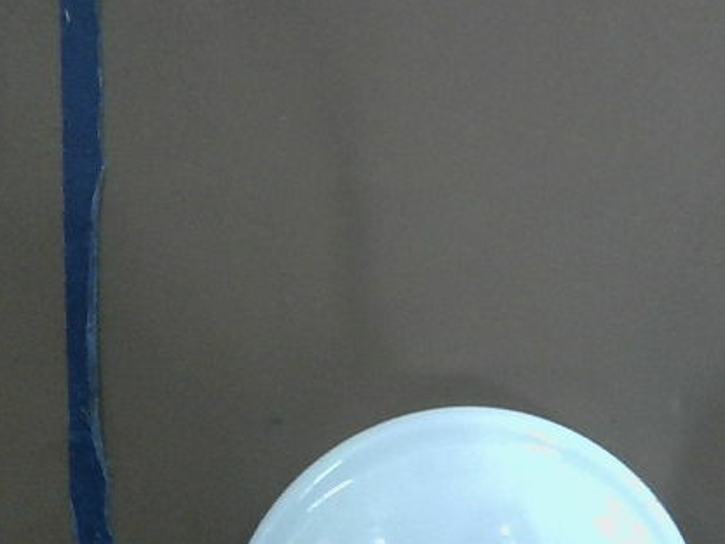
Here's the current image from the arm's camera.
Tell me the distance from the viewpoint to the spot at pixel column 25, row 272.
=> 7.7 in
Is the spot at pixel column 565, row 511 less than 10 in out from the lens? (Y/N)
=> Y
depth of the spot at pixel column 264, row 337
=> 7.6 in
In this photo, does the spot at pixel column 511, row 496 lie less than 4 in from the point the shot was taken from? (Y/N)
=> N
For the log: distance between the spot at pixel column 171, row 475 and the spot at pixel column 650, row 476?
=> 4.5 in
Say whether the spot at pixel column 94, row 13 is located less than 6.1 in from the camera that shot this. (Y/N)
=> N
